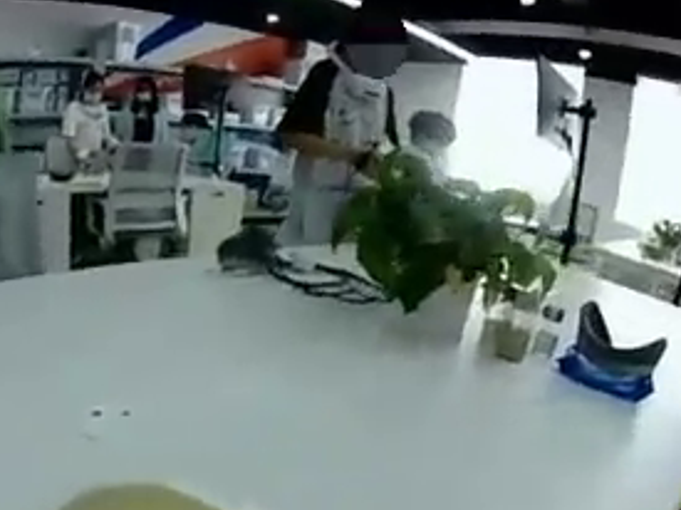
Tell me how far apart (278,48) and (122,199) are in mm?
4213

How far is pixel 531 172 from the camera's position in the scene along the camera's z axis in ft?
18.006

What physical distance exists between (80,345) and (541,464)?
2.052 ft

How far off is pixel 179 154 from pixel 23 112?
2.267 m

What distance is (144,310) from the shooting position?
840mm

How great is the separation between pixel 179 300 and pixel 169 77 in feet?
15.516

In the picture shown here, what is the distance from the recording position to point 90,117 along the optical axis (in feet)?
11.423

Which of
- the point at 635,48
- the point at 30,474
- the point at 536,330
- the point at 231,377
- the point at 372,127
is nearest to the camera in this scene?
the point at 30,474

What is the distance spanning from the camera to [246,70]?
6.086 meters

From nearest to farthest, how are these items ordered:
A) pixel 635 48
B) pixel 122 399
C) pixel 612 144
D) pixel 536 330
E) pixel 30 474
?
pixel 30 474, pixel 122 399, pixel 536 330, pixel 635 48, pixel 612 144

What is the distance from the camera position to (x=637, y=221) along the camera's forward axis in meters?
4.905

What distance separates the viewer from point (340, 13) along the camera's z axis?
5876 millimetres

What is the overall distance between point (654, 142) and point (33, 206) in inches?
220.56

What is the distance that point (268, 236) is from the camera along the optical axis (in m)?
1.200

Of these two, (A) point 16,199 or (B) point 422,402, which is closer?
(B) point 422,402

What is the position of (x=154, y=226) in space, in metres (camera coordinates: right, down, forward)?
(-1.060, -0.189, 2.893)

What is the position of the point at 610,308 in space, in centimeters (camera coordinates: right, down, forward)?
(81.0, 12.6, 141.8)

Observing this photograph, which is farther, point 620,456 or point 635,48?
point 635,48

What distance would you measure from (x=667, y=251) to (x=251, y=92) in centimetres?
447.7

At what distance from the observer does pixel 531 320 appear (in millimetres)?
861

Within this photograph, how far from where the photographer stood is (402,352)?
0.808 metres

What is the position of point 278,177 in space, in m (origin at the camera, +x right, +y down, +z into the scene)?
(-0.675, -0.880, 5.788)

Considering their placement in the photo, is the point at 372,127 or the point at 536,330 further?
the point at 372,127
